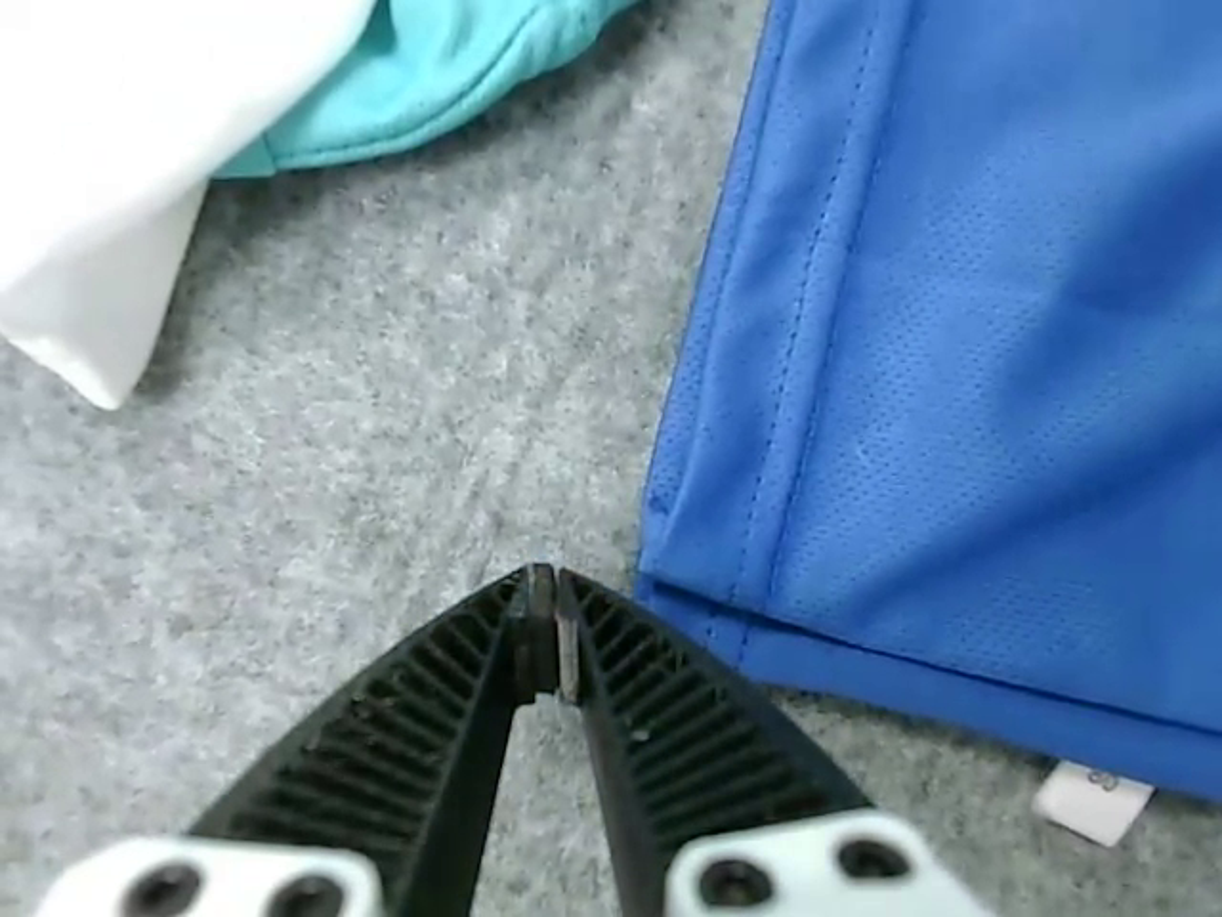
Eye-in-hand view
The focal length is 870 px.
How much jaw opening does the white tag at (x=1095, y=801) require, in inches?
0.4 in
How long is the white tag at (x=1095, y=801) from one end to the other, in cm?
1.5 cm
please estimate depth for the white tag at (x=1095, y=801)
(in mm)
134 mm
